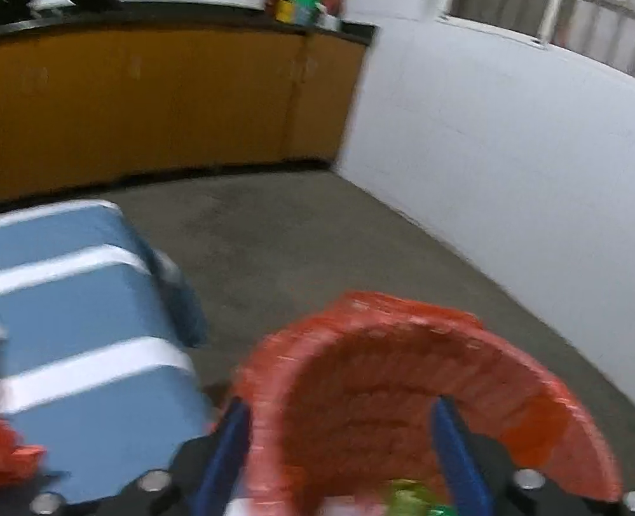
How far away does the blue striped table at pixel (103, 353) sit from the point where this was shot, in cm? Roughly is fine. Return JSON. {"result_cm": 23}
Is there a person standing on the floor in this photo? No, nobody is visible.
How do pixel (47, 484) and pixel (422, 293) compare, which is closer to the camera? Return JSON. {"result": "pixel (47, 484)"}
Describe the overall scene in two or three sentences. A two-fingered gripper is held above a reddish-orange container with a few things at the bottom, next to a surface covered in blue cloth with white stripes. Behind them is a grey floor, with brown cabinets under a dark countertop at the back. A white wall with a barred window runs along the right side.
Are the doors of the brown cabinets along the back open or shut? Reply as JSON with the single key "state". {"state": "shut"}
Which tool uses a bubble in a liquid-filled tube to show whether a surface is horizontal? A spirit level
